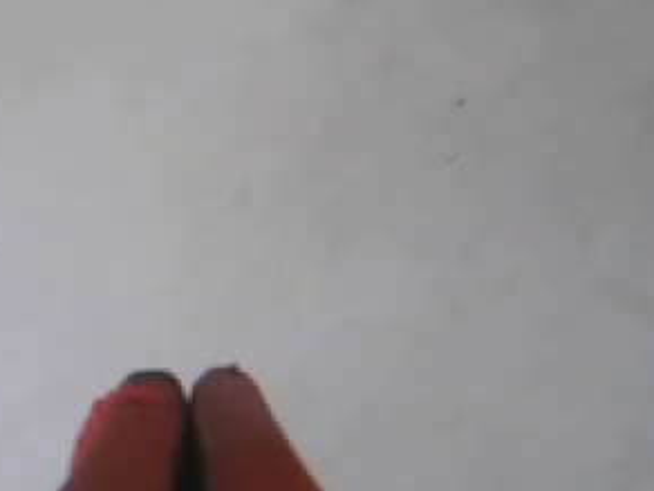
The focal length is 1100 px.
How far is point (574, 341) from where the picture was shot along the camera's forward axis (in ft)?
0.921

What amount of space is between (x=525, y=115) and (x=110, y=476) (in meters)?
0.201

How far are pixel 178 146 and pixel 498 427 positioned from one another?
105 millimetres

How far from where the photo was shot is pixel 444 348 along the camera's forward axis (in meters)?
0.283

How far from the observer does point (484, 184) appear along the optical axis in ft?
0.909

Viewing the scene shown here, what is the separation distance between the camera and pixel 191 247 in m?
0.283

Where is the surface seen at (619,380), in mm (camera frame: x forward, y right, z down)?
(281, 69, 32)

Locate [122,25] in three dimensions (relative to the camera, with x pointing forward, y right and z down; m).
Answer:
(0.277, -0.052, -0.056)

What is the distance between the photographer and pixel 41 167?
28.3 cm

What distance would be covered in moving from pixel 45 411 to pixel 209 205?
7.1cm

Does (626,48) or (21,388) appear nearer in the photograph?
(626,48)

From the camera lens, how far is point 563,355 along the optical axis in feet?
0.923

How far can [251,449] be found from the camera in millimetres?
99

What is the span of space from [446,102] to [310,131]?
34 mm

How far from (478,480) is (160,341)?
0.282ft

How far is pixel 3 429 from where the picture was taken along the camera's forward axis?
29.3cm

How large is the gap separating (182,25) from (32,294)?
82mm

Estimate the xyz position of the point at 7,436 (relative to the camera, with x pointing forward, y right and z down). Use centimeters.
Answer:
(29.3, -8.5, 5.1)

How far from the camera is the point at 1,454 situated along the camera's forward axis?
0.294 m
